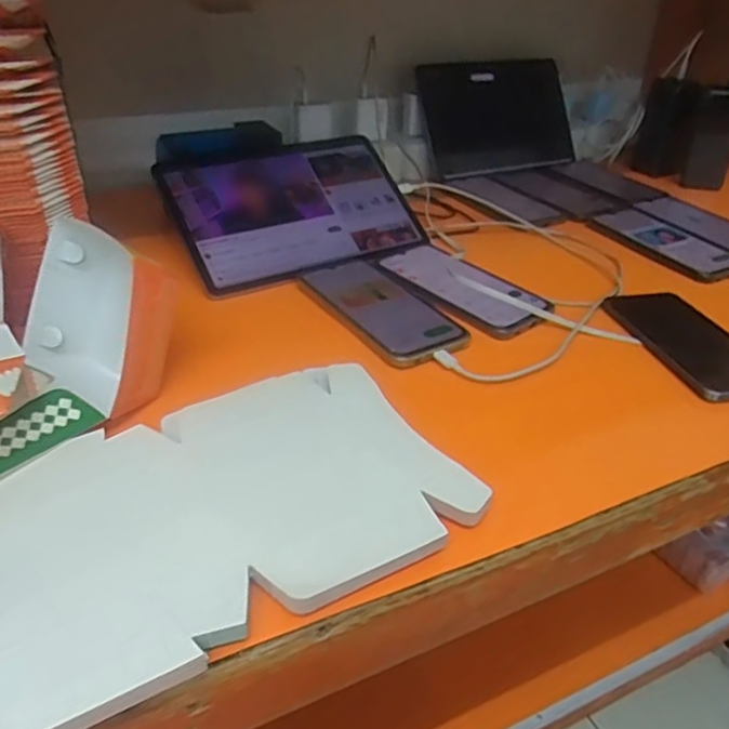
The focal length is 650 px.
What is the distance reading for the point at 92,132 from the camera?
783 millimetres

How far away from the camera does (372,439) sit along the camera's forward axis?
41.4cm

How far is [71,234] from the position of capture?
47.5 cm

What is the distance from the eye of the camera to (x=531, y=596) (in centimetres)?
40.3

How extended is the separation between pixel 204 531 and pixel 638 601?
99.5 centimetres

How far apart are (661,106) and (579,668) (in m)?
0.876

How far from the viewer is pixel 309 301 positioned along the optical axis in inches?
23.00

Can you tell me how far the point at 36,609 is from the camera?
0.310 meters

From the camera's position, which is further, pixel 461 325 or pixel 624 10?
pixel 624 10

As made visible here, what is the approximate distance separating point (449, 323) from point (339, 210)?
204 mm

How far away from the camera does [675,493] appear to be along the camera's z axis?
0.423m

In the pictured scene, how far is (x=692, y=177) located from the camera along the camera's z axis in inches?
36.15

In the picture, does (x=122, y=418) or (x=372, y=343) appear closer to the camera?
(x=122, y=418)

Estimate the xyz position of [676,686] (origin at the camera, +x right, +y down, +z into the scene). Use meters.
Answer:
(0.539, 0.556, 1.120)

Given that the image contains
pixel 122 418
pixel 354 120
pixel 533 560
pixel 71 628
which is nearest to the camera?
pixel 71 628

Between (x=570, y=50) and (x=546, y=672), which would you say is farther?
(x=546, y=672)

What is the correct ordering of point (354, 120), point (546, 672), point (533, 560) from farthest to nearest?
point (546, 672), point (354, 120), point (533, 560)

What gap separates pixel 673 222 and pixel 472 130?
1.040ft

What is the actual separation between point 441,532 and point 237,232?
1.241 ft

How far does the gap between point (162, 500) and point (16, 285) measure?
0.864 ft

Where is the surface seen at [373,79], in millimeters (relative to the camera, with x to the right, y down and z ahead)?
(12, -368, 838)

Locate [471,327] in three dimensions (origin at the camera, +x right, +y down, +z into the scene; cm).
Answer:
(9.1, -3.2, 55.6)

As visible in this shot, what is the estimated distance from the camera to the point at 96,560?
33.5 cm
